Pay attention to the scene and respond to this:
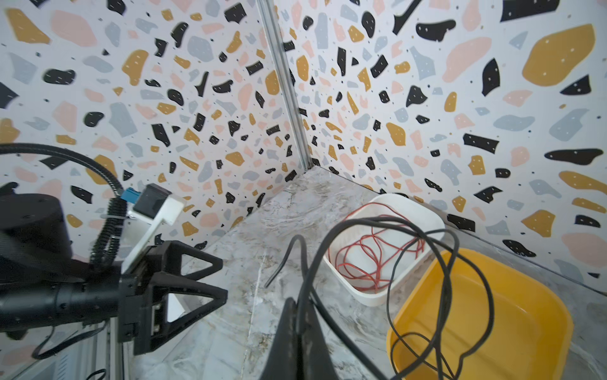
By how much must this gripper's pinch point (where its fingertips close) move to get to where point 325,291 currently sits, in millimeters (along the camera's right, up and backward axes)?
(60, -159, -366)

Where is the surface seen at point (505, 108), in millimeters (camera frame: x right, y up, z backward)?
(325, 117, -336)

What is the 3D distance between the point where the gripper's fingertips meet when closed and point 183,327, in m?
0.197

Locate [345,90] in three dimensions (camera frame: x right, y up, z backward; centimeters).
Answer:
(12.2, 23.4, -54.8)

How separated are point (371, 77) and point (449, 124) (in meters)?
0.186

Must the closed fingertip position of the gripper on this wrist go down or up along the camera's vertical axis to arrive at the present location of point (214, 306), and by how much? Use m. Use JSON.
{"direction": "down", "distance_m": 0.074}

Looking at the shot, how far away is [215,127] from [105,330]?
0.559m

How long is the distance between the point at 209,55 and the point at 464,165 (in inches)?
25.31

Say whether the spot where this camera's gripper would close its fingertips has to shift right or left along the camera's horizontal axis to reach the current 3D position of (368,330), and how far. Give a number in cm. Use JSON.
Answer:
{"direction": "right", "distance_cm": 12.9}

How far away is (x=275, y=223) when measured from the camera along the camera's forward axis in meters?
0.652

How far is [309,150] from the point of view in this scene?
2.702 ft

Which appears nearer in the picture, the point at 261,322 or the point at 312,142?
the point at 261,322

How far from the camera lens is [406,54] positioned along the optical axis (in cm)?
40.3

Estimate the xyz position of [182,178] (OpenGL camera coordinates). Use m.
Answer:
(-0.332, 0.024, -0.615)

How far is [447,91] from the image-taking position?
1.256ft

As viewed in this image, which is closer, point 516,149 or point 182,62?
point 516,149

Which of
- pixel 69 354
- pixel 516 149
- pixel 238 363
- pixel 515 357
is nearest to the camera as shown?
pixel 515 357

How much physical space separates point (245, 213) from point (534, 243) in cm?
73.8

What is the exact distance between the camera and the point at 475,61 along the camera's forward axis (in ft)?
1.095

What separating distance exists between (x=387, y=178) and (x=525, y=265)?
310mm

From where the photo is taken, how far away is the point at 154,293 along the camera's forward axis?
20.6cm

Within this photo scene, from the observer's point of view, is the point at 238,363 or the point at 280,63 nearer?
the point at 238,363

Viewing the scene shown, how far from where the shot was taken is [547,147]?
0.323 m

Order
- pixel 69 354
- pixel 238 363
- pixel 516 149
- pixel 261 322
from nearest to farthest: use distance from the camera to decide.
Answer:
pixel 516 149 < pixel 238 363 < pixel 261 322 < pixel 69 354

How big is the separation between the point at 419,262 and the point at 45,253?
51.0 cm

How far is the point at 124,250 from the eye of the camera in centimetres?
25.1

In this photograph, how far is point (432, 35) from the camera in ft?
1.174
